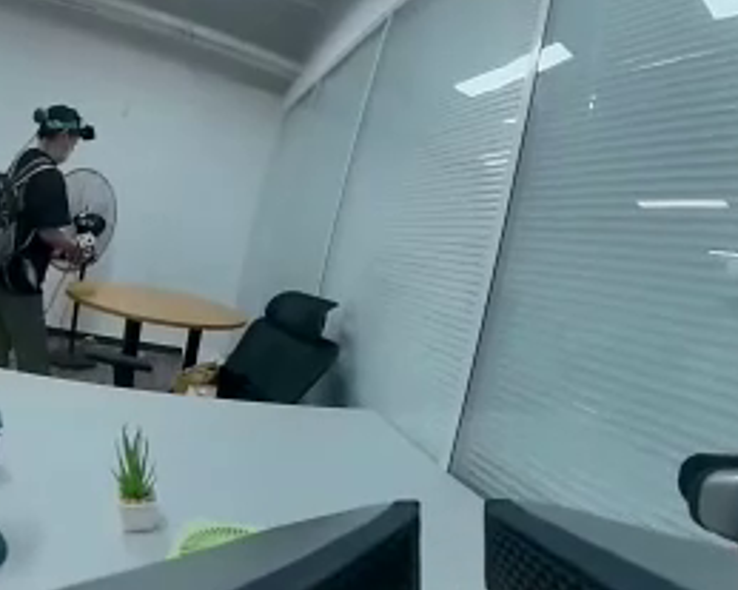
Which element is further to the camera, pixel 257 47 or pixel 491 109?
pixel 257 47

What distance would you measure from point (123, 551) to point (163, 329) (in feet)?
11.873

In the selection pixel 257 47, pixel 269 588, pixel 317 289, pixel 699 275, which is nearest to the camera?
pixel 269 588

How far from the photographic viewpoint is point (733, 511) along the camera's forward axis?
102 millimetres

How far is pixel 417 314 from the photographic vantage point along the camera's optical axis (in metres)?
1.164

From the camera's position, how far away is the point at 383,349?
130.5 centimetres

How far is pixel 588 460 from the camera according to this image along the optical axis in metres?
0.622

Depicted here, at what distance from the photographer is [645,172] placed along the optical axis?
60.8 cm

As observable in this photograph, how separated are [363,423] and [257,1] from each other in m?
3.775

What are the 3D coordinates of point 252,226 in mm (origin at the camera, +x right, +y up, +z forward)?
(-1050, 606, 3864)

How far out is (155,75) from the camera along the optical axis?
3463 mm

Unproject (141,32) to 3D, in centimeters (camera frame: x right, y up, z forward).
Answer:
(-207.1, 225.6, 335.1)

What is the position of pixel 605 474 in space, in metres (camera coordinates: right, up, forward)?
(0.368, -0.292, 0.589)

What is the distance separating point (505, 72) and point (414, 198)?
458 millimetres

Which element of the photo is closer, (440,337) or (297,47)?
(440,337)

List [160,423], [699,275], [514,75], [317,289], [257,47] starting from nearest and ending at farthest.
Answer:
[699,275], [160,423], [514,75], [317,289], [257,47]

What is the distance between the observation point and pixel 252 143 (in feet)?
12.716

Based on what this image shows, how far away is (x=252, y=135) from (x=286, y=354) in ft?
9.769

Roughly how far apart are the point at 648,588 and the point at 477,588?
0.577 m

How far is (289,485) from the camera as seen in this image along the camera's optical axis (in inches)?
28.59

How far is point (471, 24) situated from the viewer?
47.37 inches

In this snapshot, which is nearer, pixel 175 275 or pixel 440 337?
pixel 440 337

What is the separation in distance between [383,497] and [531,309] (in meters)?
0.453
